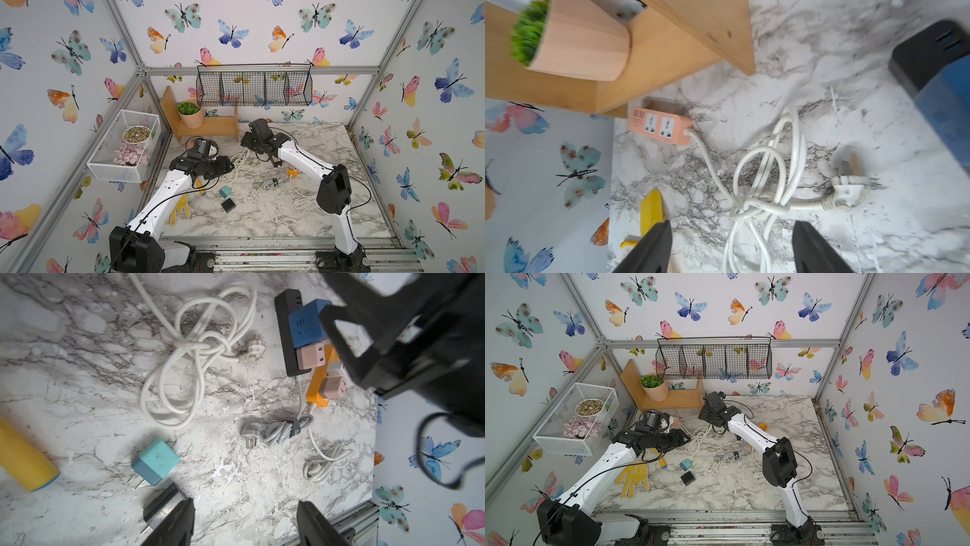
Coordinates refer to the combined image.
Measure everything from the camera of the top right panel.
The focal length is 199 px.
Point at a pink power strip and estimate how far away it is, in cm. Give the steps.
Position in the image: (660, 125)
Endpoints: (656, 139), (662, 112)
Apparent span = √((662 − 656)² + (139 − 112)²) = 28 px
Physical span ≈ 4.8 cm
Distance from the camera = focal length × physical span / apparent span = 199 × 4.8 / 28 = 34.1 cm
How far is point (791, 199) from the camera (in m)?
0.253
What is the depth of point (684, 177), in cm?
35.8
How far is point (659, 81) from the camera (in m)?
0.310
